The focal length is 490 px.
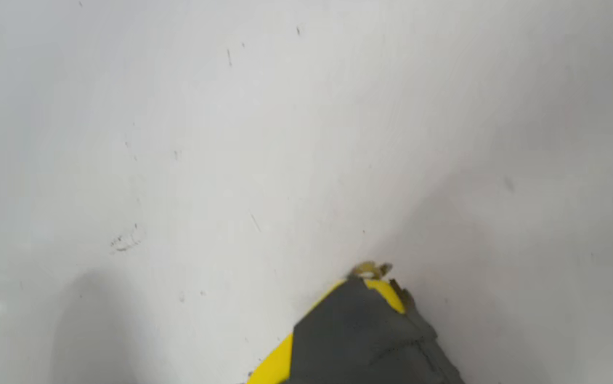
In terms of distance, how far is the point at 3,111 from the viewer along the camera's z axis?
365mm

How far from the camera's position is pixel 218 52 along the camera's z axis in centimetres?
19.9

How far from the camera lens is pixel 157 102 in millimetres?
224

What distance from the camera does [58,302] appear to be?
0.276 meters

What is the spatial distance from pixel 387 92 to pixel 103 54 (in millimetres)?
177

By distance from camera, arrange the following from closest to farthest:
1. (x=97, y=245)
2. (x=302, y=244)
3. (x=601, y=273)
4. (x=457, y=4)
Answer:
(x=601, y=273) → (x=457, y=4) → (x=302, y=244) → (x=97, y=245)

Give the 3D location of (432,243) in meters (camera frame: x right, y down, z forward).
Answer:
(0.033, 0.014, 0.132)

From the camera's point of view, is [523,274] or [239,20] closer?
[523,274]

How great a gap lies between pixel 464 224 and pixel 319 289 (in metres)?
0.048

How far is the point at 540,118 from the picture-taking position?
0.121 m

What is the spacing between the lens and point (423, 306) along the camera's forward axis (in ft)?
0.431

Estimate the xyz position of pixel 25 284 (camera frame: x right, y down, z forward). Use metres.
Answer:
(-0.195, 0.059, 0.317)

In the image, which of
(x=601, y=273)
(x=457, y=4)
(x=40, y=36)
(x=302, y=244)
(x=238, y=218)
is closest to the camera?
(x=601, y=273)

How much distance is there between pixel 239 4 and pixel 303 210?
3.12 inches

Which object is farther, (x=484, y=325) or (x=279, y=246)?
(x=279, y=246)

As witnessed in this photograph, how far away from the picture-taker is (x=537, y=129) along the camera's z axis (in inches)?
4.76

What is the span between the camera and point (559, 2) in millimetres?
122

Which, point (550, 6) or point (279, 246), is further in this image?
point (279, 246)

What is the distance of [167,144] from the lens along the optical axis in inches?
8.52

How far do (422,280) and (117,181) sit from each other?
0.169 m

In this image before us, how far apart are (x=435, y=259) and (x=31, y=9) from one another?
1.080 ft

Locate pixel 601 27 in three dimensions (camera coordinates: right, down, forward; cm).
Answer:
(6.1, -3.0, 11.6)

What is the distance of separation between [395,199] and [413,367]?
0.170ft
